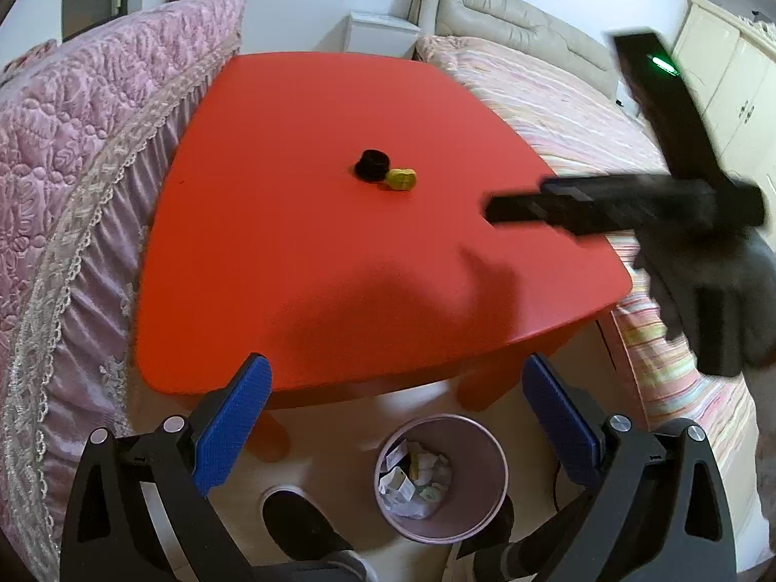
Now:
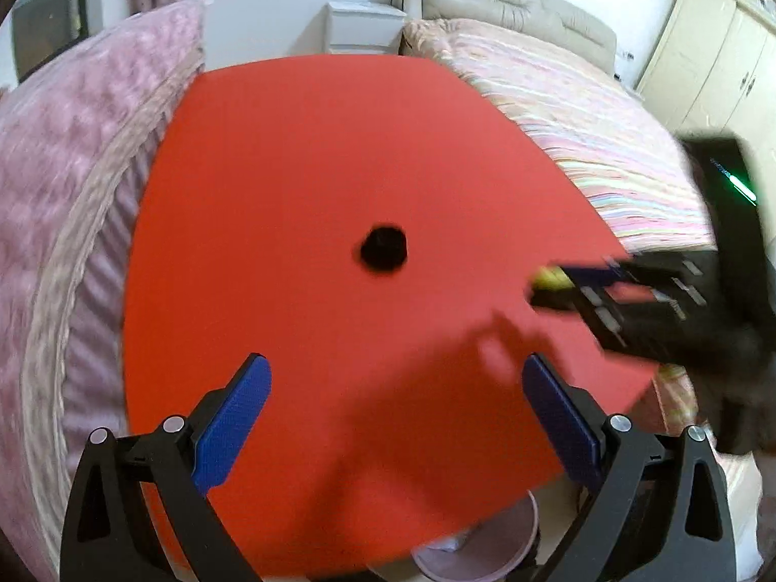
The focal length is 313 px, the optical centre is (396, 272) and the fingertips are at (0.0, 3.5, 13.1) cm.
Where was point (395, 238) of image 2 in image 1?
[382, 159]
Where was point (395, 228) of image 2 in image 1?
[383, 153]
